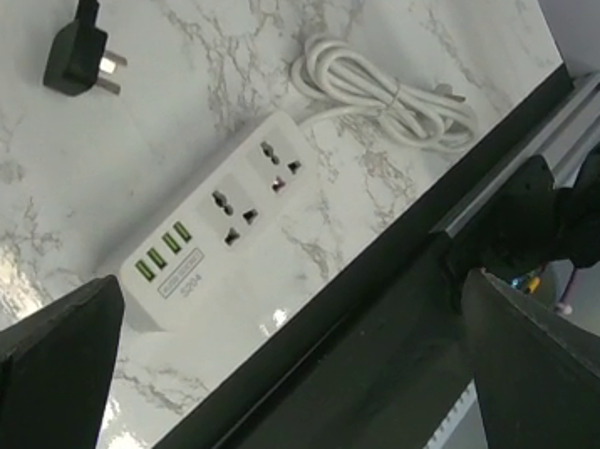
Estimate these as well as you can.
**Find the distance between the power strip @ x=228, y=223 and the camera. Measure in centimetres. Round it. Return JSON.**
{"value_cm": 38}

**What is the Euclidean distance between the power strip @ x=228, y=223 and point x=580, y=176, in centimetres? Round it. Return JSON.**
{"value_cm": 31}

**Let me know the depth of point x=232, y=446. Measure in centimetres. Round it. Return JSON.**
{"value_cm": 40}

